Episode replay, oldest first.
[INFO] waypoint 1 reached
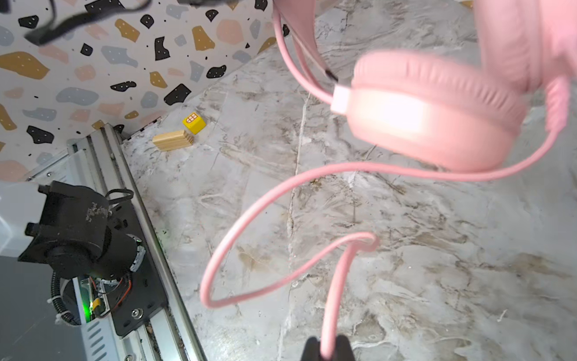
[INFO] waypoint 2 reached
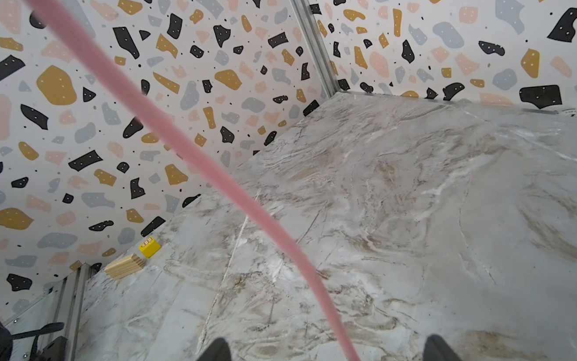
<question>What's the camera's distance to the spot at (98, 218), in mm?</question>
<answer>708 millimeters.</answer>
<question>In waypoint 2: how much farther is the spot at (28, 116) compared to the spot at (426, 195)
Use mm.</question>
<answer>That's about 245 millimeters.</answer>
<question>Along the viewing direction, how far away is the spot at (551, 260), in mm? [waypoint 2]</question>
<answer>241 millimeters or so.</answer>
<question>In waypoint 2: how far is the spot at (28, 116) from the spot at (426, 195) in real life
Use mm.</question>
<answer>Looks like 717 millimeters.</answer>
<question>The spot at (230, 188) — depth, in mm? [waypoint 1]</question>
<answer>It's 502 millimeters away.</answer>
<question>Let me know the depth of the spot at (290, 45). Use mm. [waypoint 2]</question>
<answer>787 millimeters from the camera.</answer>
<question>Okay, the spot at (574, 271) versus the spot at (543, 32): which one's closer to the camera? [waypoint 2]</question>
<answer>That would be the spot at (574, 271).</answer>
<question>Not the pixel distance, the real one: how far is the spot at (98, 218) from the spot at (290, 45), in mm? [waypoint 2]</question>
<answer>About 593 millimeters.</answer>
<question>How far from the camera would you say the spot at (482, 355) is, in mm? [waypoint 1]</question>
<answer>It's about 295 millimeters away.</answer>
